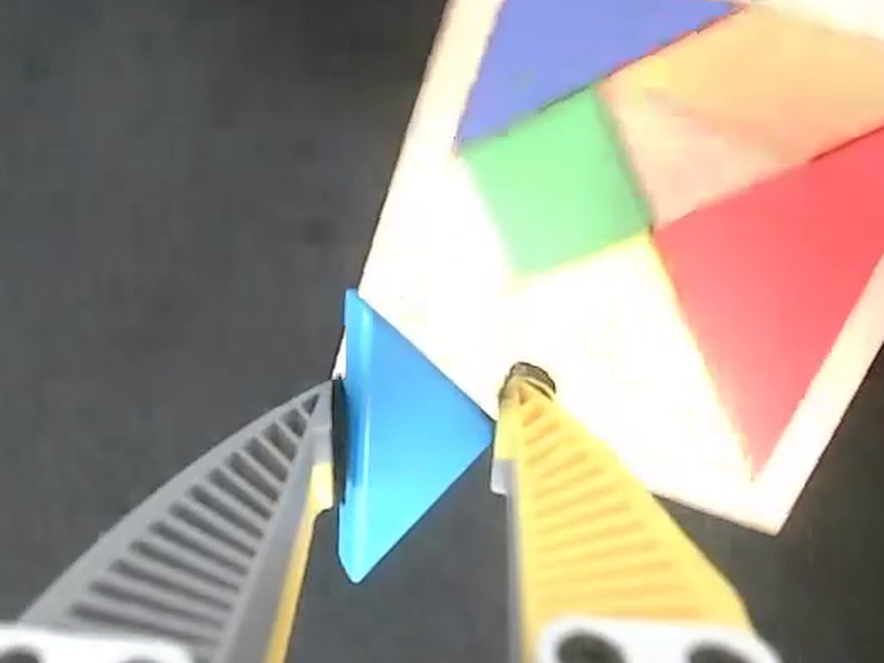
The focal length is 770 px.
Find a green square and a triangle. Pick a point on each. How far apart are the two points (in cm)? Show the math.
Green square: at (555, 181), depth ≈ 17.7 cm
Triangle: at (581, 12), depth ≈ 16.5 cm
Difference across the image ≈ 3.5 cm
Depth difference = 17.7 − 16.5 = 1.2 cm
Straight-line distance = √(difference across the image² + depth difference²) = √(3.5² + 1.2²) = 3.7 cm
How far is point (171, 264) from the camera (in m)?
0.197
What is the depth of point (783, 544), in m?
0.199
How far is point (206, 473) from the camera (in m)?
0.101
